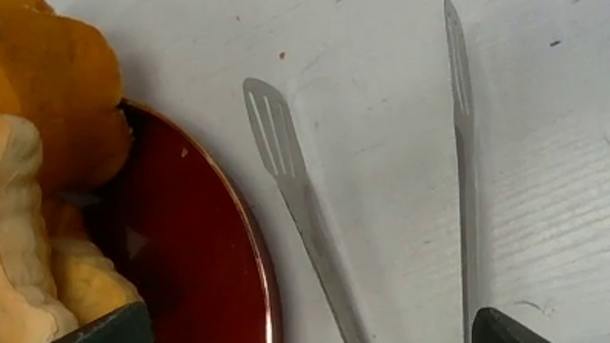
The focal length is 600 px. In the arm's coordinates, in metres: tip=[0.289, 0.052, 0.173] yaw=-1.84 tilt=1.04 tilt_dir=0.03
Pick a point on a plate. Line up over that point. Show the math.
Plate: pixel (205, 323)
Where the gripper would land: (471, 313)
Error right in the image ≈ -0.157 m
Error up in the image ≈ -0.008 m
Image right, in the arm's axes = (cos(yaw), sin(yaw)) = (cos(-1.84), sin(-1.84)) = (-0.266, -0.964)
Image up, in the arm's axes = (-sin(yaw), cos(yaw)) = (0.964, -0.266)
Move = error right * image right + error up * image up = -0.157 * (-0.266, -0.964) + (-0.008) * (0.964, -0.266) = (0.034, 0.153) m
New position = tip + move = (0.289, 0.052) + (0.034, 0.153) = (0.323, 0.205) m
Distance to move = sqrt(0.034^2 + 0.153^2) = 0.157 m
Lined up before the move (within 0.02 m)? 0.157 >= 0.02, so no
